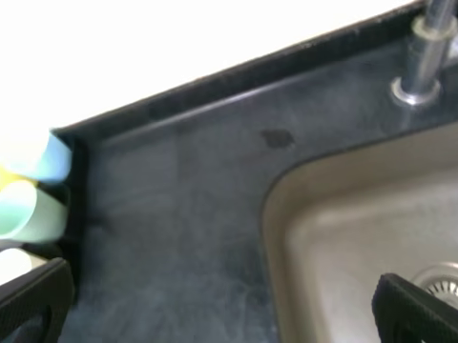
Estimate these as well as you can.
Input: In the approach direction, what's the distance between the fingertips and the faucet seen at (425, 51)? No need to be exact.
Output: 11 in
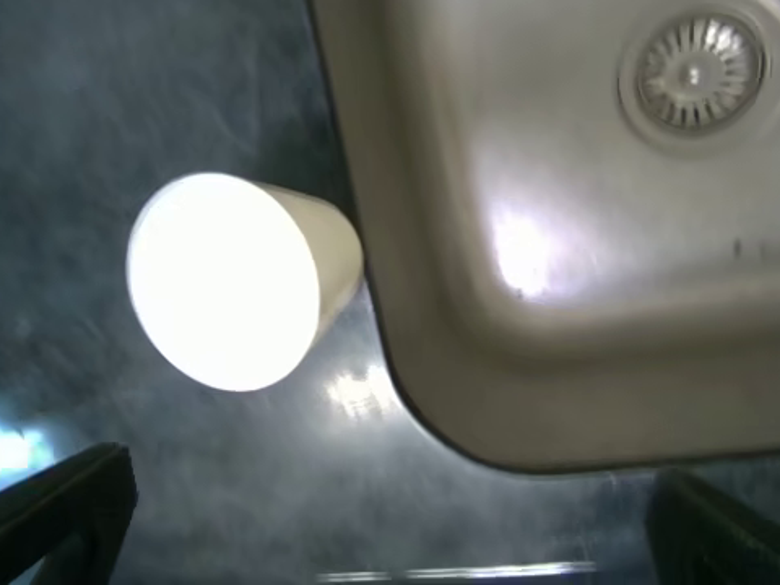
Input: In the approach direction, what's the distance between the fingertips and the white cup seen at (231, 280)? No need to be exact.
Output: 4 in
